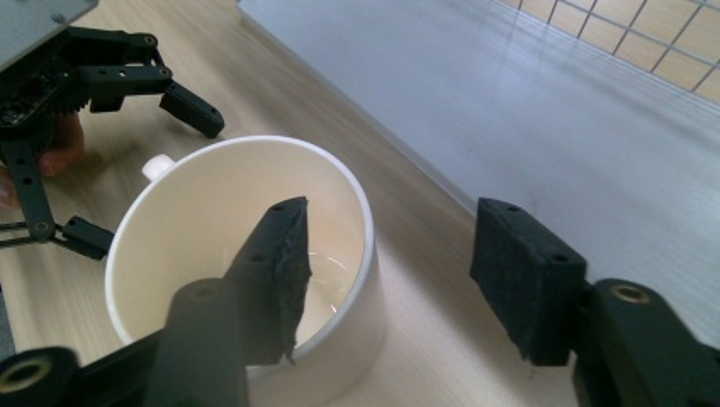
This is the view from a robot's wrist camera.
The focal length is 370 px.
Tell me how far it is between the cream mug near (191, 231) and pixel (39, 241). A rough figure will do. 9 centimetres
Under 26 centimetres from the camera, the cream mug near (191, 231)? Yes
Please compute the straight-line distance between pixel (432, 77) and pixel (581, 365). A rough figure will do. 21 centimetres
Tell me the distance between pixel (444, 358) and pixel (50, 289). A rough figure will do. 22 centimetres
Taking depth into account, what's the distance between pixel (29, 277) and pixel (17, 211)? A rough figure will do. 5 centimetres
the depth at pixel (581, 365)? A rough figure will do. 7 centimetres
